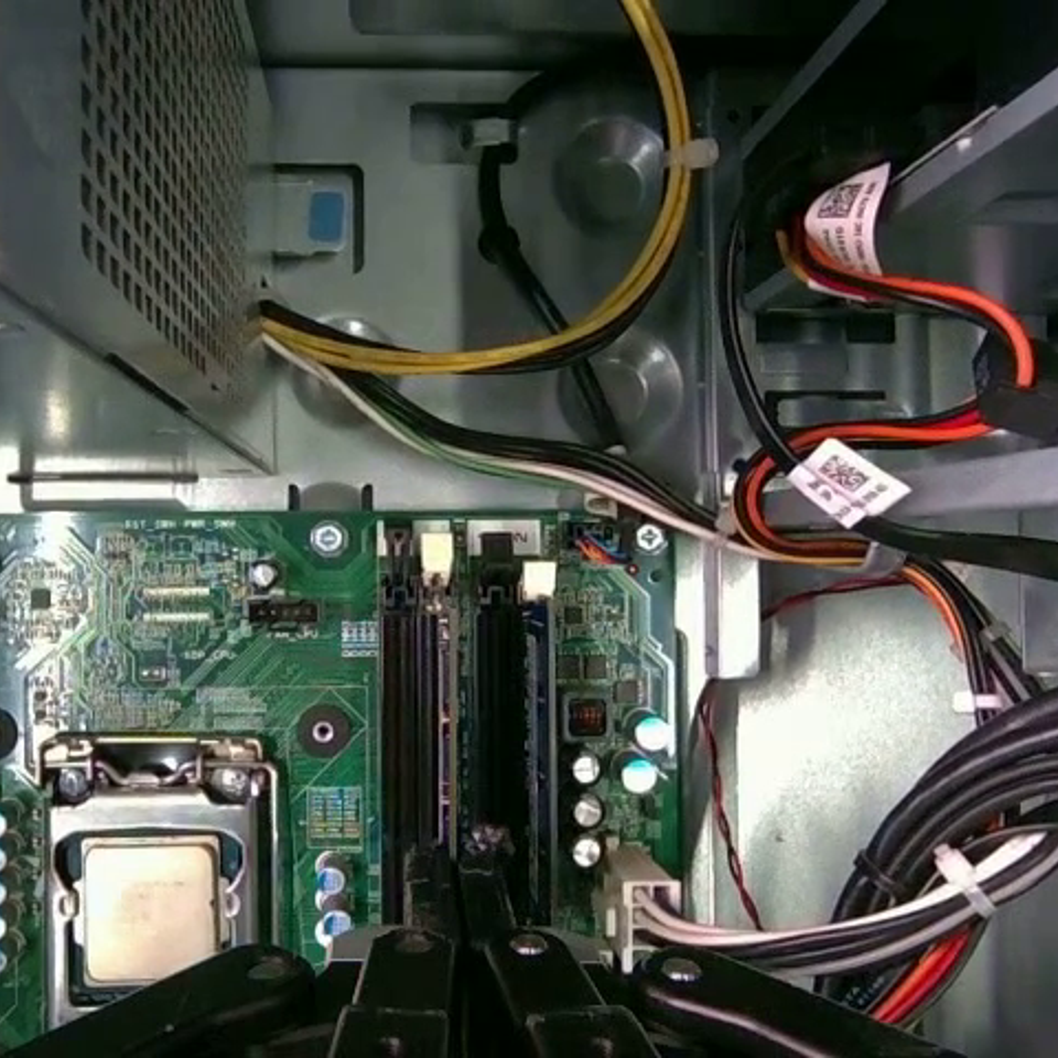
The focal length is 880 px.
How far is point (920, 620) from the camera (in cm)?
21.5
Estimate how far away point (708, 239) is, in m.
0.204
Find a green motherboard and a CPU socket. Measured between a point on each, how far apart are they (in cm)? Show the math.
Green motherboard: pixel (9, 748), depth: about 19.4 cm
CPU socket: pixel (166, 880), depth: about 18.9 cm
Offset in the image plane: about 4.6 cm
Depth offset = 19.4 - 18.9 = 0.5 cm
Total distance = sqrt(offset in the image plane^2 + depth offset^2) = sqrt(4.6^2 + 0.5^2) = 4.6 cm
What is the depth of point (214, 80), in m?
0.137
